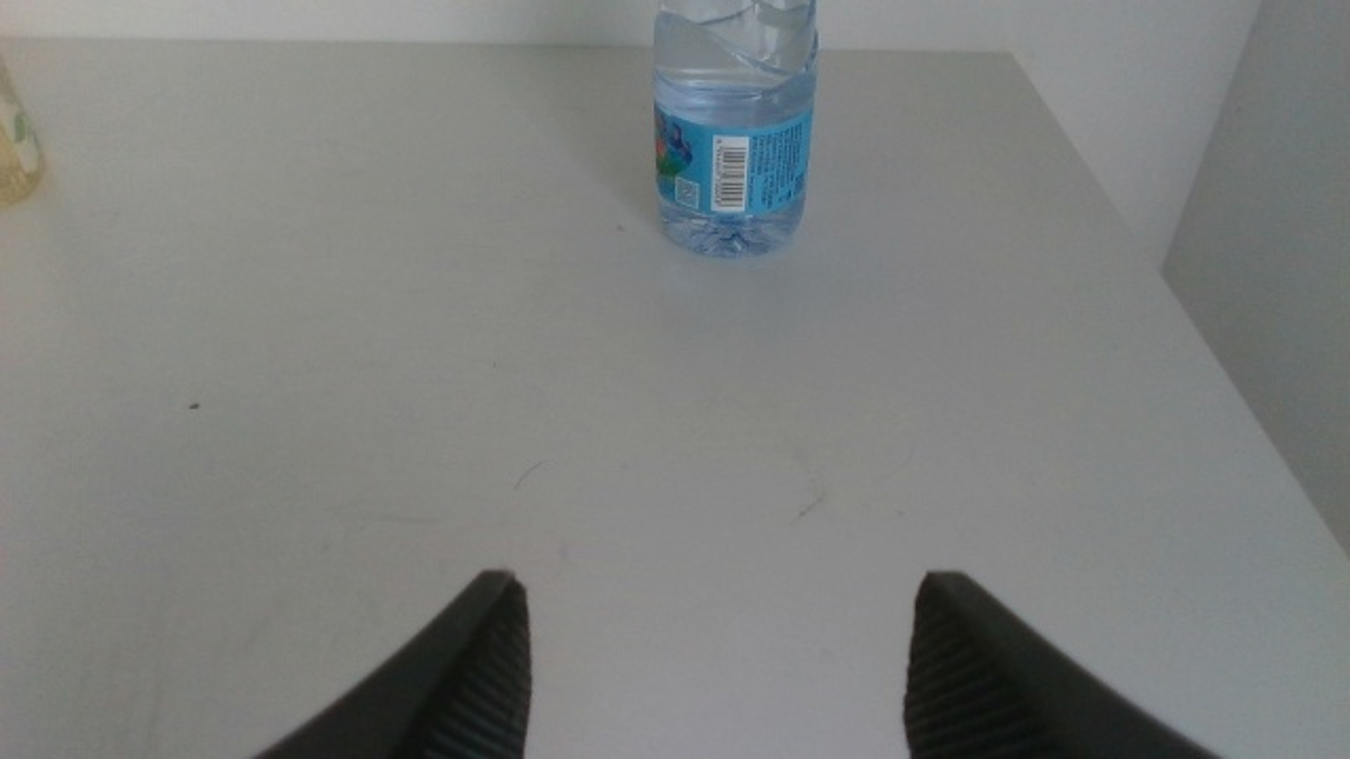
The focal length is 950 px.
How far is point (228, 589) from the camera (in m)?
0.274
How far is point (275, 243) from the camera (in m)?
0.414
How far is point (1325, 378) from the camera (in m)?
0.533
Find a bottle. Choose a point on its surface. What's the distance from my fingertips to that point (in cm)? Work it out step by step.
Where the fingertips would meet: pixel (728, 631), depth: about 11.9 cm
Bottle: pixel (733, 76), depth: about 36.4 cm
Forward = object depth - fingertip depth = 36.4 - 11.9 = 24.5 cm
Right of the fingertips: about 1.5 cm
Down from the fingertips: about -14.6 cm
Distance = sqrt(forward^2 + right^2 + down^2) = sqrt(24.5^2 + 1.5^2 + (-14.6)^2) = 28.6 cm
